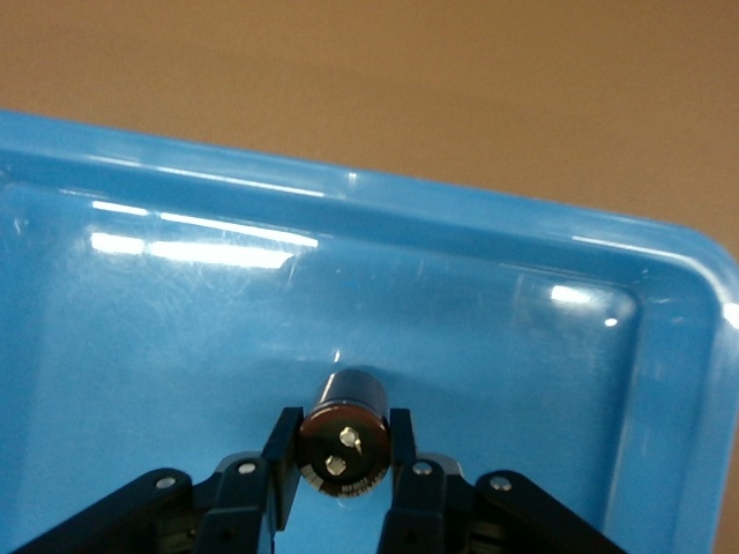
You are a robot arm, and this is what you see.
Compute the depth of the capacitor at (344,431) in camera coordinates.
A. 6 inches
B. 13 inches
C. 4 inches
D. 9 inches
=> A
In this picture, how far from the camera is point (411,431)?
A. 3 inches
B. 6 inches
=> B
How far does point (573,533) lie from the point of view of this shot?
A. 2 inches
B. 7 inches
C. 4 inches
D. 1 inch
=> C
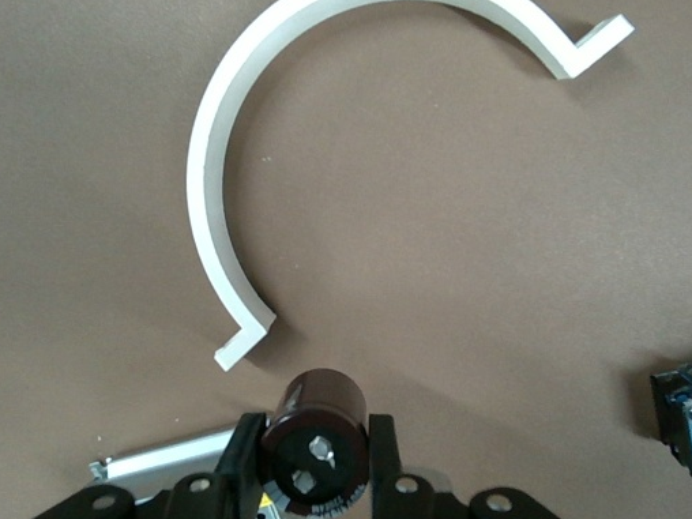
Compute the depth of point (504,354) in camera coordinates.
A. 9 inches
B. 4 inches
=> A
In this picture, how far from the camera is the capacitor at (313,440)?
A. 6 inches
B. 3 inches
=> A
How far does point (424,0) lie from the point of view of this shot?
A. 8 inches
B. 13 inches
=> A
